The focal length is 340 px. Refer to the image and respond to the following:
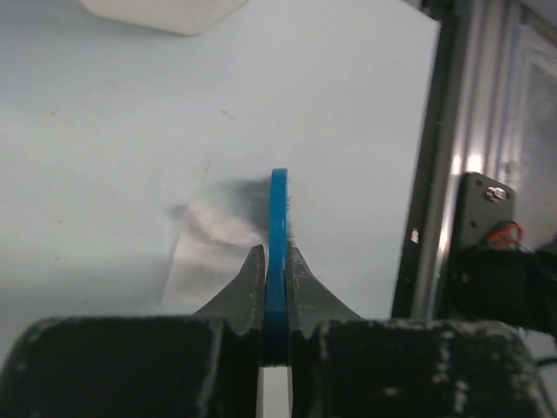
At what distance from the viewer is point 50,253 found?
0.190 metres

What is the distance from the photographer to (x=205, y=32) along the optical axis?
23.4cm

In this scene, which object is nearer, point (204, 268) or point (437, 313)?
point (204, 268)

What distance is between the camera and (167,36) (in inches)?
8.80

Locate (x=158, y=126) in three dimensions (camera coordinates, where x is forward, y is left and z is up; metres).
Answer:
(0.217, 0.079, 0.055)

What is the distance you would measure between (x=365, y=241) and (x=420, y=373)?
0.815ft

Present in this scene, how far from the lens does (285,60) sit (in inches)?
10.07

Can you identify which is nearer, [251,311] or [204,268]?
[251,311]

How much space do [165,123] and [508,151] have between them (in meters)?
0.336

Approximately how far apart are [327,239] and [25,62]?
221 millimetres

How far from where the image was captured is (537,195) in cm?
36.2

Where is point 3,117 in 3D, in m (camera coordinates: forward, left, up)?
(0.186, 0.153, 0.052)

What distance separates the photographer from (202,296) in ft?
0.726

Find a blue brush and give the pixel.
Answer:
(278, 204)

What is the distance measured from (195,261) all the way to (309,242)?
0.084m

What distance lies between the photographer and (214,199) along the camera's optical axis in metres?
0.229

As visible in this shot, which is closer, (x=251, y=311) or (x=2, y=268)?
(x=251, y=311)

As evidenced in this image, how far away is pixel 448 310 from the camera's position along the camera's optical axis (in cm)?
29.4
